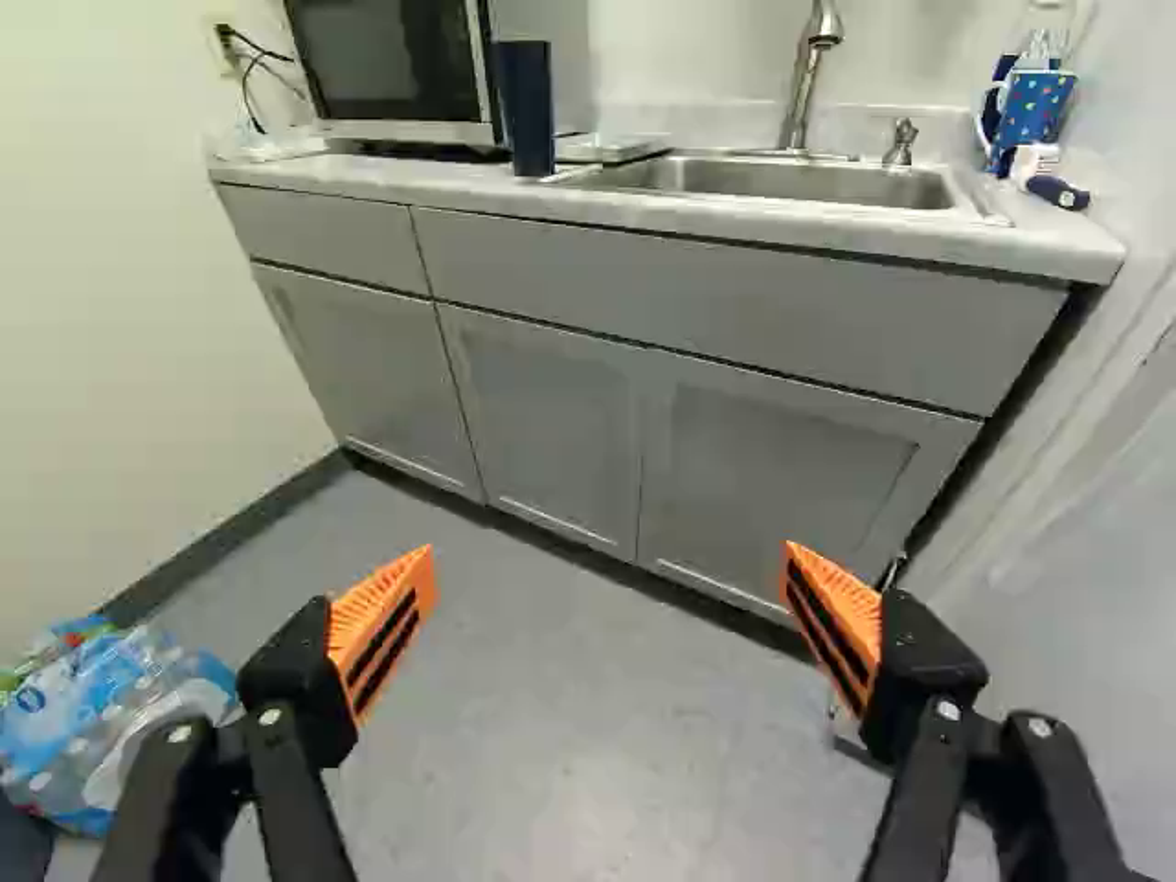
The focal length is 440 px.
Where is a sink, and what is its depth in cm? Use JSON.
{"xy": [791, 180], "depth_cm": 79.3}
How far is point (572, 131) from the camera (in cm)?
98.1
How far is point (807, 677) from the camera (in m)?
0.84
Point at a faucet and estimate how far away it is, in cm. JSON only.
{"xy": [807, 76], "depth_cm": 71.1}
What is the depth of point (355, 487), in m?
1.24
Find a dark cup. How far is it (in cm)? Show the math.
Pixel: (528, 109)
Edges: (504, 110), (552, 108)
Span in the image = √((552 − 504)² + (110 − 108)²) = 48 px
Actual span ≈ 6.9 cm
Depth = focal length × actual span / span in the image = 440 × 6.9 / 48 = 63.2 cm
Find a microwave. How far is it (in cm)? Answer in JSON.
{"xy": [390, 63], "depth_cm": 74.6}
